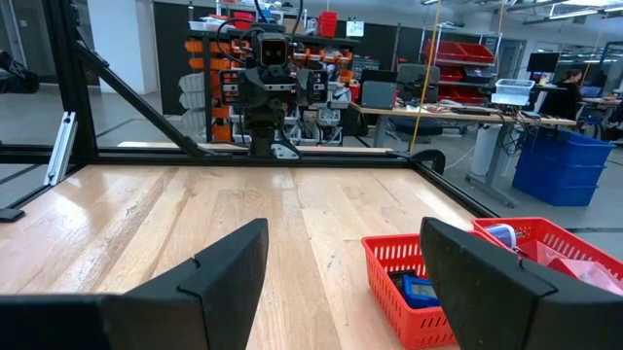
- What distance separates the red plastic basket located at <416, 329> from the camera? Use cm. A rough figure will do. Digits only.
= 26
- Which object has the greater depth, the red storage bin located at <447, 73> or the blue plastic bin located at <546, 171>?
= red storage bin
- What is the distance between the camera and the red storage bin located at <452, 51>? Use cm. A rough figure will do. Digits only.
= 393
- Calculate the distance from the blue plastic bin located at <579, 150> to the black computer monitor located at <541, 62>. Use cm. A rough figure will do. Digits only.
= 199
